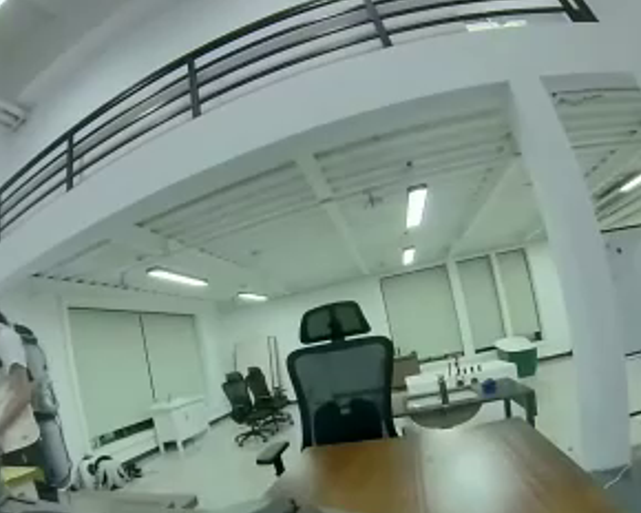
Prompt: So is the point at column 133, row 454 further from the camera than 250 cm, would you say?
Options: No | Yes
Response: Yes

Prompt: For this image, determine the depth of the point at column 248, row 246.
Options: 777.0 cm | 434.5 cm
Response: 434.5 cm

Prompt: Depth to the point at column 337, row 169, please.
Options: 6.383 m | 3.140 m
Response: 3.140 m

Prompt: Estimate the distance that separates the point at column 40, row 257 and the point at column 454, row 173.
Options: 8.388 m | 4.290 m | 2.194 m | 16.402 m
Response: 4.290 m

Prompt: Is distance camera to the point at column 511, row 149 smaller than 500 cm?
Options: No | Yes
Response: Yes

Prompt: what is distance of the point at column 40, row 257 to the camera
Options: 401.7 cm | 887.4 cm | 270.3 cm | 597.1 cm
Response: 270.3 cm

